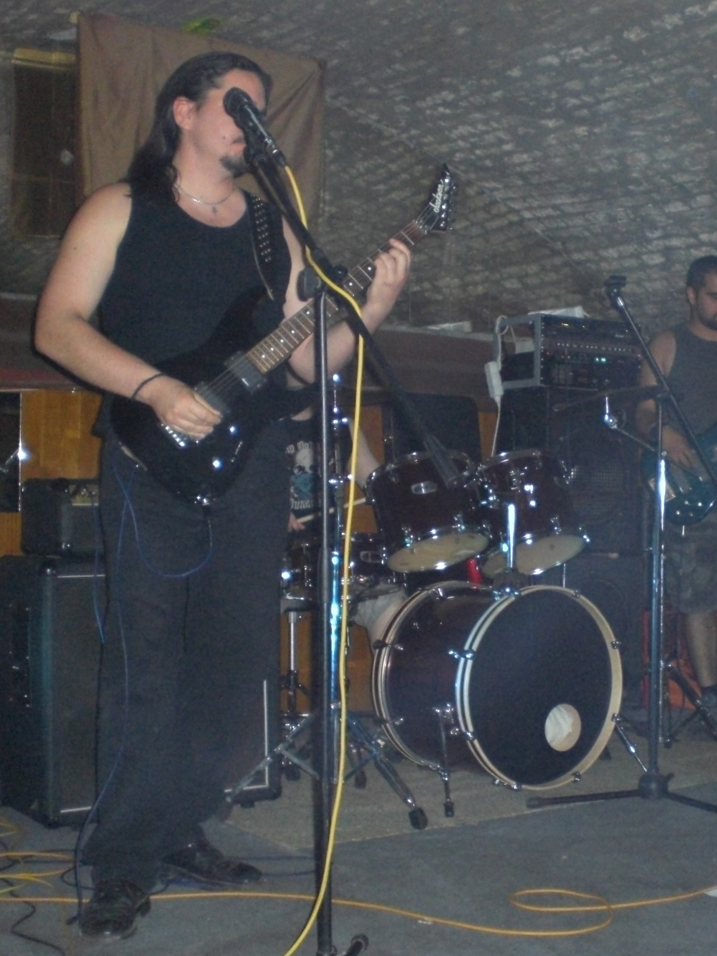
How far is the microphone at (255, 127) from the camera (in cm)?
270.0
